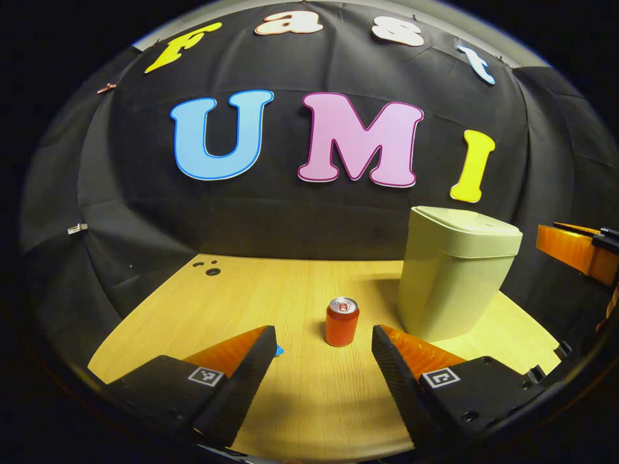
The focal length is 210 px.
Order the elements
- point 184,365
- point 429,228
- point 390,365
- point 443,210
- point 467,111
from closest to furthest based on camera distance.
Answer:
point 184,365, point 390,365, point 429,228, point 443,210, point 467,111

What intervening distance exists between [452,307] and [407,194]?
42.6 centimetres

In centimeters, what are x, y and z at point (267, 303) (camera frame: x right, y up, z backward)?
(-11.1, -21.3, -50.4)

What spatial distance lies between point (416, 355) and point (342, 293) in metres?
0.481

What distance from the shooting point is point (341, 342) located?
354 millimetres

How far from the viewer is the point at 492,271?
25.4cm

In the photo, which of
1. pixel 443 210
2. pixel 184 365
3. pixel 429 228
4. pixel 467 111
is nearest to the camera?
pixel 184 365

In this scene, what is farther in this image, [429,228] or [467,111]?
[467,111]

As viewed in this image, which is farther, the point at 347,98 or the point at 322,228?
the point at 322,228

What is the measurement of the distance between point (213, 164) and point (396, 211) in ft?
1.987

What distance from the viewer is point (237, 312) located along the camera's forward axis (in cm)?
46.1

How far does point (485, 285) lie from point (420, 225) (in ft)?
0.625

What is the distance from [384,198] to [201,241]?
26.43 inches

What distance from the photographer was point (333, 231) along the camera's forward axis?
0.679m

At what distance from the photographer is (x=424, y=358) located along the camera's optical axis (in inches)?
3.36

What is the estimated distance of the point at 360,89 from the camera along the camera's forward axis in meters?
0.459

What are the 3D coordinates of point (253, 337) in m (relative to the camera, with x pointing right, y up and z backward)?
(-0.041, -0.085, -0.127)

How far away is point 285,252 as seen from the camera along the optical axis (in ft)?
2.384

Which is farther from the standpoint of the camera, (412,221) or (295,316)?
(295,316)

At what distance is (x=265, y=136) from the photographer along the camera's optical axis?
0.537m

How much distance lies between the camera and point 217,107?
477 millimetres

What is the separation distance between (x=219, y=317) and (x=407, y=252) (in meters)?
0.485

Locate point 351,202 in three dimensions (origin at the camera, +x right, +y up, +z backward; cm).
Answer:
(13.0, 10.4, -62.5)
